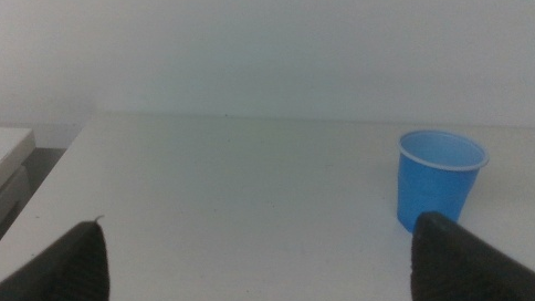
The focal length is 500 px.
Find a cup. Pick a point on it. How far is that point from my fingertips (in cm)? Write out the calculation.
Where the fingertips would meet: pixel (264, 247), depth: about 11.9 cm
Cup: pixel (439, 179), depth: about 39.9 cm
Forward = object depth - fingertip depth = 39.9 - 11.9 = 28.0 cm
Right of the fingertips: about 14.8 cm
Down from the fingertips: about 1.3 cm
Distance = sqrt(forward^2 + right^2 + down^2) = sqrt(28.0^2 + 14.8^2 + 1.3^2) = 31.7 cm
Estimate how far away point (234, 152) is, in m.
0.566
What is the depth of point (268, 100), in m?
0.643
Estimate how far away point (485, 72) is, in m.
0.629
